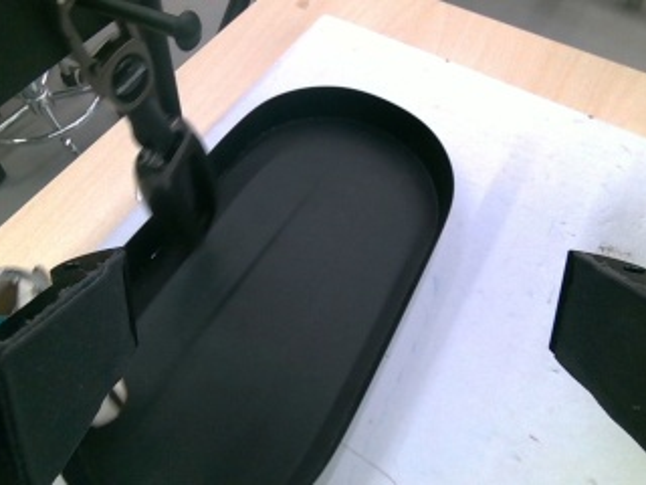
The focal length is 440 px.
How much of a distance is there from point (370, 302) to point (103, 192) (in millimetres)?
214

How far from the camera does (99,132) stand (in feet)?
3.714

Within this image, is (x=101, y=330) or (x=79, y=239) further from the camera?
(x=79, y=239)

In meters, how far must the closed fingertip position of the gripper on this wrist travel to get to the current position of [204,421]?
0.159

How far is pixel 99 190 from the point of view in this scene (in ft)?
1.056

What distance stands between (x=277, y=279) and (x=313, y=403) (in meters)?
0.077

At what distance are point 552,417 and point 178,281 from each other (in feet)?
0.751

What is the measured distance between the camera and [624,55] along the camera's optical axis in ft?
4.957

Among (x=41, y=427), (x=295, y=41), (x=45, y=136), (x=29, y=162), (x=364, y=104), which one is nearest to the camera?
(x=41, y=427)

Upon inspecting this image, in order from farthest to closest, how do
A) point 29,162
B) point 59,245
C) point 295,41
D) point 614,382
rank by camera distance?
point 29,162 > point 295,41 > point 59,245 > point 614,382

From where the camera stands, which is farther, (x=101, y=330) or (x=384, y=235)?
(x=384, y=235)

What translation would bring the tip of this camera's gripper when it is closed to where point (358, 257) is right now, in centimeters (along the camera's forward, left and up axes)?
(17.4, -1.9, -0.2)

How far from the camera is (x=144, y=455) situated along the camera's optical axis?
21.7 cm

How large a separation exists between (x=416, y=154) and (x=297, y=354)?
176mm

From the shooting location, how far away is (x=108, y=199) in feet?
1.046

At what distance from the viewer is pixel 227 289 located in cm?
26.8

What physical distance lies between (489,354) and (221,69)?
32.6 cm

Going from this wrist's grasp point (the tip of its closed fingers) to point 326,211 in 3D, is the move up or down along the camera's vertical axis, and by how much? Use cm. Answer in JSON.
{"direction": "up", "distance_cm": 2.9}

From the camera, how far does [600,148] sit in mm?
358

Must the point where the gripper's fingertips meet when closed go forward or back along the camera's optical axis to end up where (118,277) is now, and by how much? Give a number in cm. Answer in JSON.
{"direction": "back", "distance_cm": 2.7}

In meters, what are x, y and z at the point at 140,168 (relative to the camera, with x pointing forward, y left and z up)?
(0.210, 0.090, 0.036)

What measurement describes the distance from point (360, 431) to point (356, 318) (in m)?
0.063

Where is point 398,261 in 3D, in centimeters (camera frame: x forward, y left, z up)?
(28.9, -4.9, -1.2)

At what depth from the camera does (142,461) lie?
0.708ft

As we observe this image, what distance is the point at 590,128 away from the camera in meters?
0.370

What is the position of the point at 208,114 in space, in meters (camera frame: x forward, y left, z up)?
(0.369, 0.098, 0.109)

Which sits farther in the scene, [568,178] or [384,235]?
[568,178]
